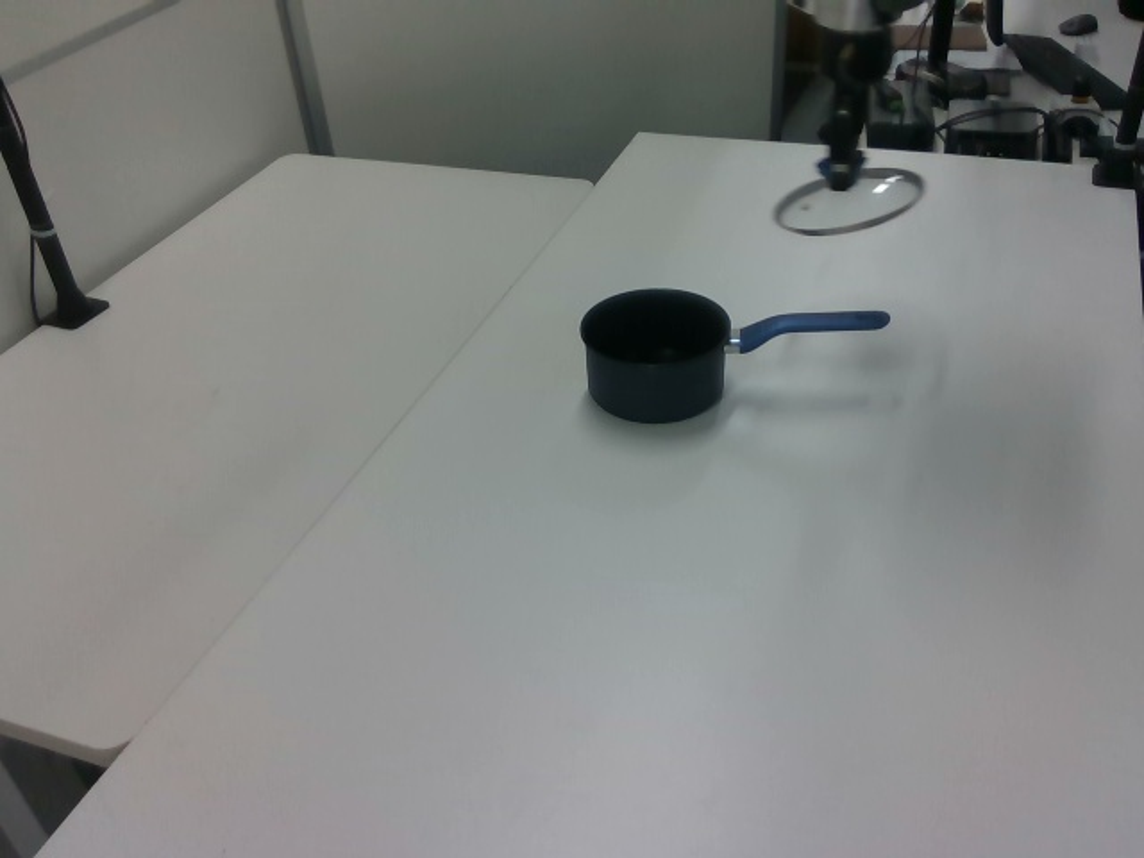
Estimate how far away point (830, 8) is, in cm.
110.9
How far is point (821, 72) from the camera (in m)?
1.166
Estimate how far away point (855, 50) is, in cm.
112.8
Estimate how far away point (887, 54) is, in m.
1.141
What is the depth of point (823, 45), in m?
1.149
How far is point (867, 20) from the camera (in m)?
1.100
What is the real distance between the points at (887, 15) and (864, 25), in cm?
2.5
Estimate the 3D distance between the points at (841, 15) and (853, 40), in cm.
6.2
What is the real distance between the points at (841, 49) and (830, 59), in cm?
1.8
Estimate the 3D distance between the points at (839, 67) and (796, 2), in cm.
9.4
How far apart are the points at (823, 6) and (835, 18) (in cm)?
2.0
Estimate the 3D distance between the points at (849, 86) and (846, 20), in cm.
7.1
